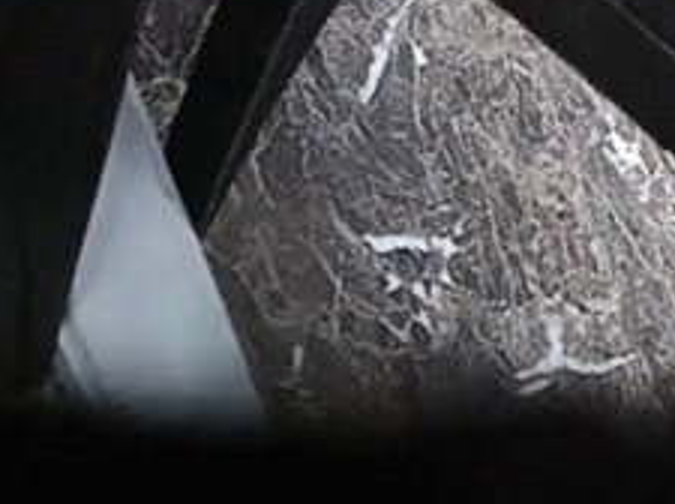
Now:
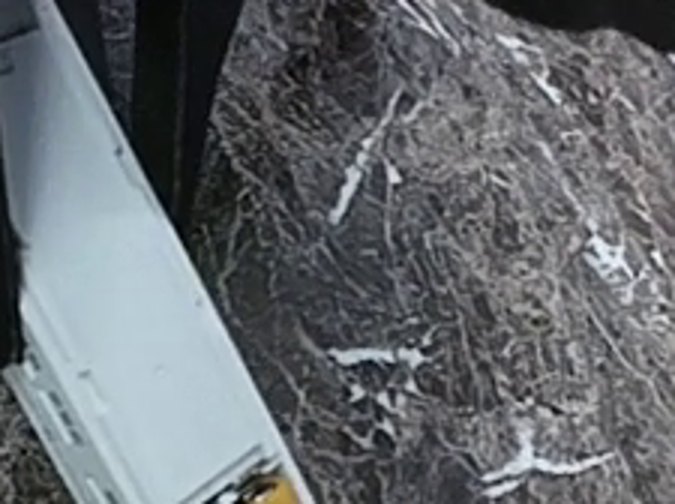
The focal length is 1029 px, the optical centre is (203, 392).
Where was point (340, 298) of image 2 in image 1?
[373, 181]
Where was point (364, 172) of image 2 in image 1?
[391, 51]
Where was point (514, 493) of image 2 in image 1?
[546, 392]
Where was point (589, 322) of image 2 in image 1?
[610, 218]
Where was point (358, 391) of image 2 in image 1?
[394, 280]
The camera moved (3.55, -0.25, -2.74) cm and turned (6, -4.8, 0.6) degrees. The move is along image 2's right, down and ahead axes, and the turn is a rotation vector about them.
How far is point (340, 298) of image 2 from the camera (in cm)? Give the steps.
Same point in image 1: (373, 181)
Lens distortion: small
Corrected for the turn = (373, 181) rotated by (-6, 4.8, -0.6) degrees = (458, 287)
Shift in x = 458 - 340 = 118 px
Pixels from centre = 458 - 203 = 255 px
Depth = (focal length * move right - pixels from centre * move ahead) / shift = (1029 * 3.55 - 255 * (-2.74)) / 118 = (3652.95 - (-698.7)) / 118 = 4351.65 / 118 = 36.9 cm
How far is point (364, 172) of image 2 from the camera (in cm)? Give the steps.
Same point in image 1: (391, 51)
Lens distortion: too large to triangulate
Estimated depth: about 38.9 cm
